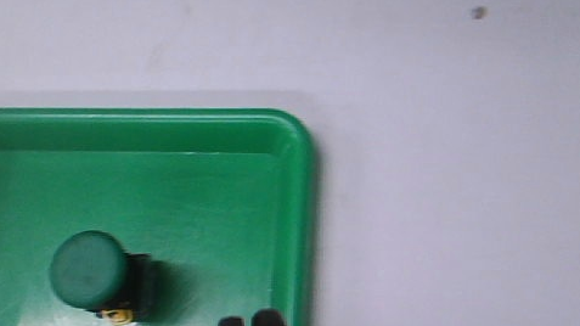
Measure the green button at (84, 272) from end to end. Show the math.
Real span ≈ 3.8 cm
Opposite edges: (60, 297), (116, 241)
Apparent span = √((116 − 60)² + (297 − 241)²) = 79 px
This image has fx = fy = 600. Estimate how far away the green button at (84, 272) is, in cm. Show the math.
Depth = focal length × real span / apparent span = 600 × 3.8 / 79 = 28.9 cm
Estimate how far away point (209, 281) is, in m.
0.364
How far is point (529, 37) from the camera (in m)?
0.392
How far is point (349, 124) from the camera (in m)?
0.388
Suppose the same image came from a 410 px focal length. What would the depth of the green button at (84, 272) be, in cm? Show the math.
Depth = focal length × real span / apparent span = 410 × 3.8 / 79 = 19.7 cm
